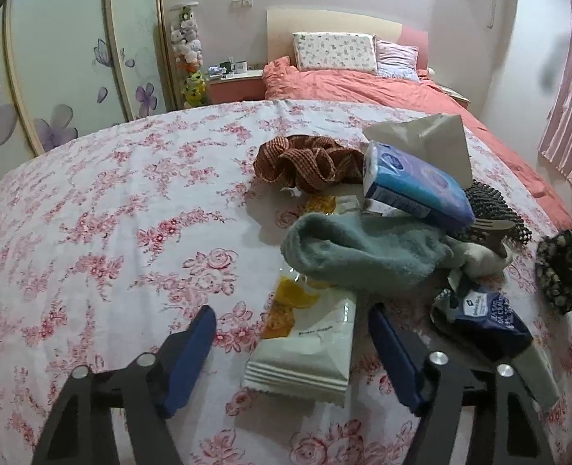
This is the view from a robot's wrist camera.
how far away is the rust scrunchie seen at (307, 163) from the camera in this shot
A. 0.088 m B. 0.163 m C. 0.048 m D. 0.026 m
B

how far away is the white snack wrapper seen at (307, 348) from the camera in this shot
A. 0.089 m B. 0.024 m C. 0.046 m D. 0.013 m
A

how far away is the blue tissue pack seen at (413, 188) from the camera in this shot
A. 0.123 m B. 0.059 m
A

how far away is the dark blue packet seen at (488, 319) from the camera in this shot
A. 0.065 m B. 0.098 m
B

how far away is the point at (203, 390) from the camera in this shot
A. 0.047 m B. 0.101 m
B

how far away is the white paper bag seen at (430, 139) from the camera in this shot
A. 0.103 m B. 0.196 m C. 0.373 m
B

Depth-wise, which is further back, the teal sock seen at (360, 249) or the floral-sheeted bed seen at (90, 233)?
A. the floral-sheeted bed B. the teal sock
A

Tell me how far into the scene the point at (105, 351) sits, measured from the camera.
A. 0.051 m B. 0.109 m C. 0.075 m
B

